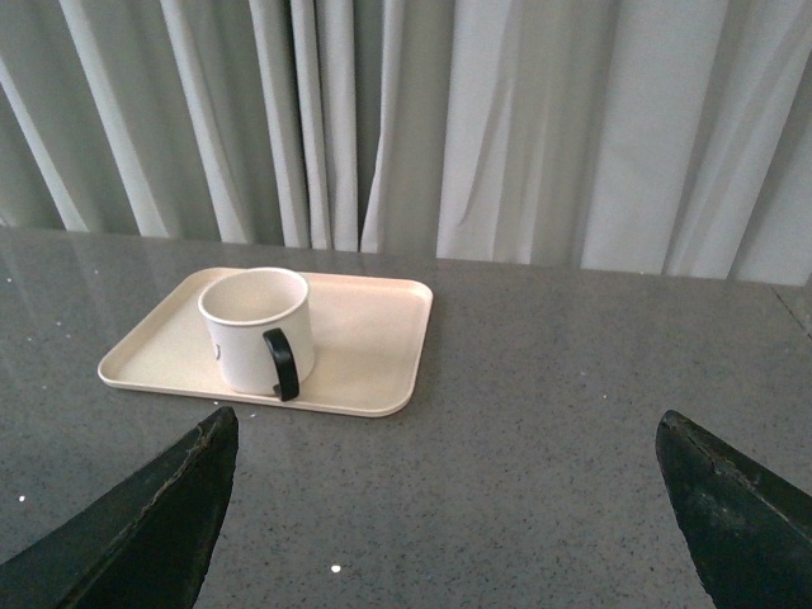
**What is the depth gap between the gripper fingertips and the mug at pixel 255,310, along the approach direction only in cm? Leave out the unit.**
35.4

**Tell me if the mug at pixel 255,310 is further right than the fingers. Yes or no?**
no

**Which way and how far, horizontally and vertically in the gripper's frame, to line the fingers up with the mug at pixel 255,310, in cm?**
left by 15.7, down by 17.9

